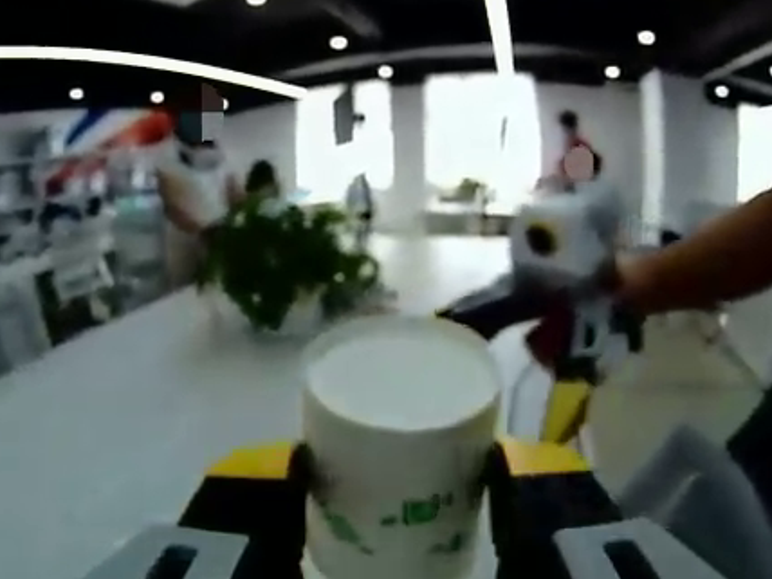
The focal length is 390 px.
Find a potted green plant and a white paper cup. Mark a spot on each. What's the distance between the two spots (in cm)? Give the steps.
Potted green plant: at (278, 258), depth ≈ 70.2 cm
White paper cup: at (403, 390), depth ≈ 8.8 cm
Difference in the image plane ≈ 21.5 cm
Depth difference = 70.2 − 8.8 = 61.4 cm
Straight-line distance = √(difference in the image plane² + depth difference²) = √(21.5² + 61.4²) = 65.1 cm
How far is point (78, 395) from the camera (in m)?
0.551
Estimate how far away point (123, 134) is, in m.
4.269
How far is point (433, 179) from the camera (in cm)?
542.2
